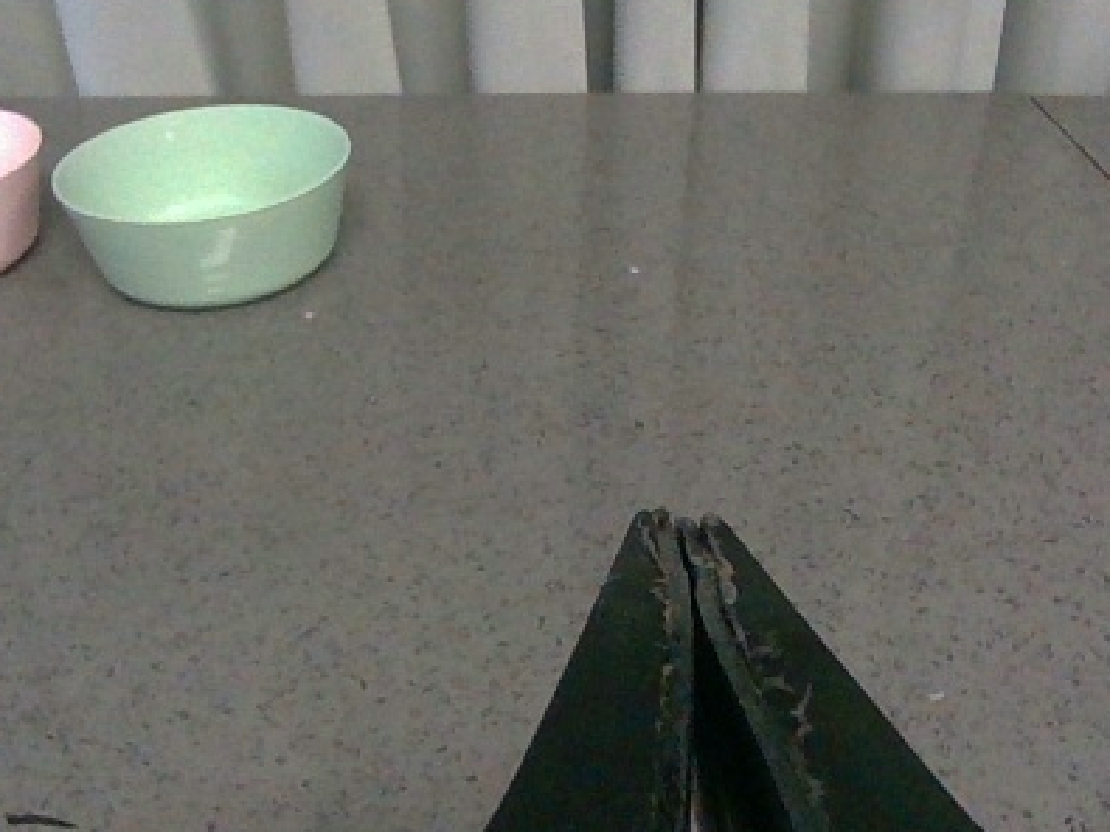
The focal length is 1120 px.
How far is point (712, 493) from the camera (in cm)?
33.6
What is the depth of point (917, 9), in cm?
62.0
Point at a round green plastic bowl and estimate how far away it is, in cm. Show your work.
Position in the image: (203, 237)
Edge pixels: (73, 221), (341, 191)
Size in pixels = sqrt((341 - 73)**2 + (221 - 191)**2) = 270 px
Physical size ~ 9.8 cm
Distance from the camera = focal length * physical size / size in pixels = 1120 * 9.8 / 270 = 40.7 cm
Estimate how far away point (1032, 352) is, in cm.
40.0
